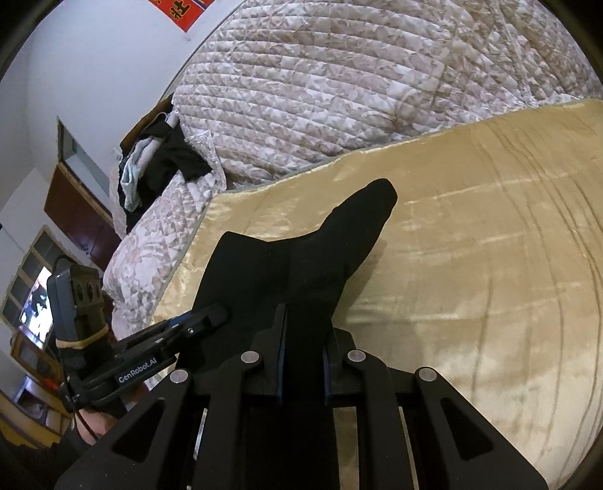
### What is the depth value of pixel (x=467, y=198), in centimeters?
About 18.7 centimeters

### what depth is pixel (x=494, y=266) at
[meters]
About 0.134 meters

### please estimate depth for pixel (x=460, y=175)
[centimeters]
About 20.9 centimeters

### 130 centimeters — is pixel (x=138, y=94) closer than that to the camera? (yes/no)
Yes

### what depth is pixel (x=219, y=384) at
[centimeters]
About 6.2 centimeters

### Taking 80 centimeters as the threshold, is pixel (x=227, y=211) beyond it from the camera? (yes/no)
No

